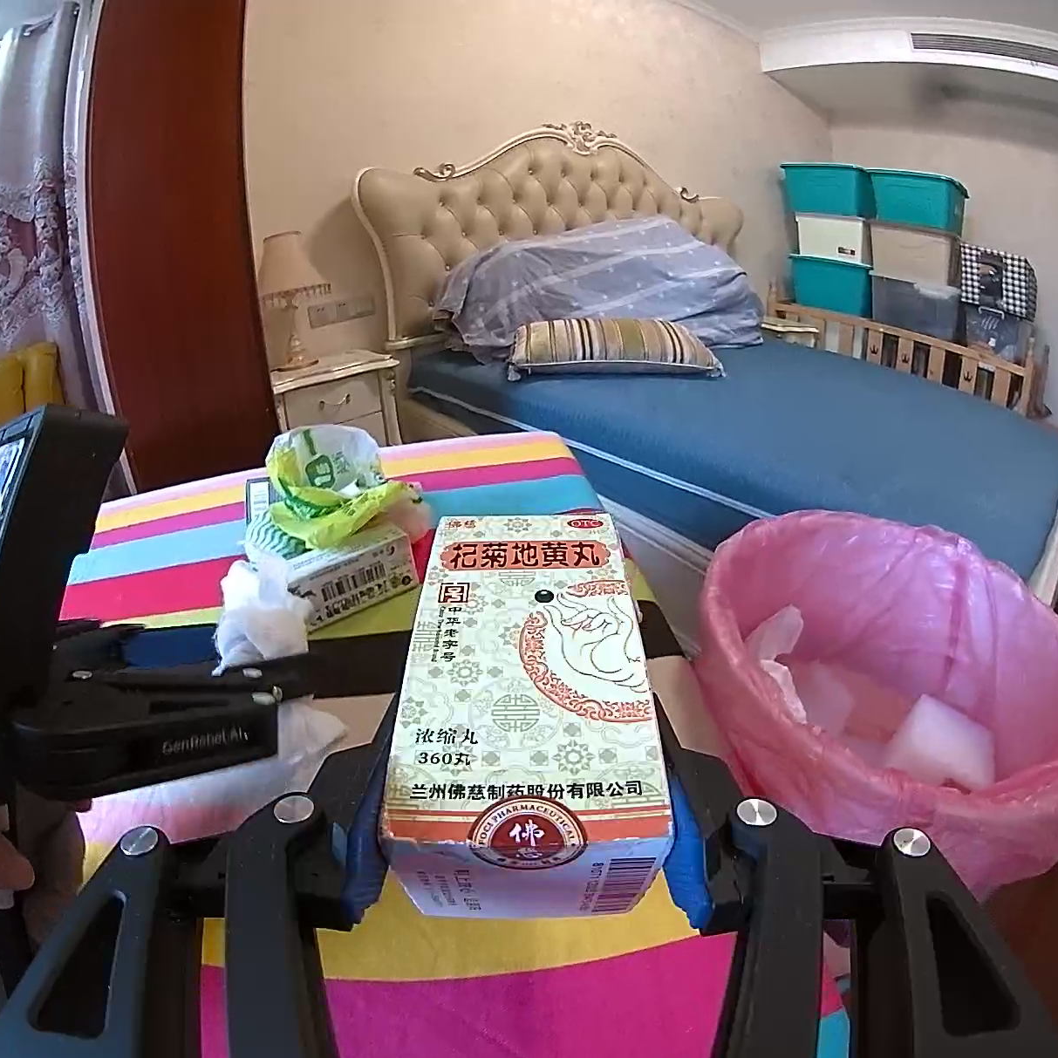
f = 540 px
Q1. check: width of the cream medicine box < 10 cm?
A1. yes

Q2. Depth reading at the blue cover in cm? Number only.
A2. 92.7

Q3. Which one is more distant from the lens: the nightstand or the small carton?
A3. nightstand

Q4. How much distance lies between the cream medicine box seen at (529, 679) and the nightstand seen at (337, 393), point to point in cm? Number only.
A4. 169.6

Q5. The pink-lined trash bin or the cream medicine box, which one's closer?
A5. cream medicine box

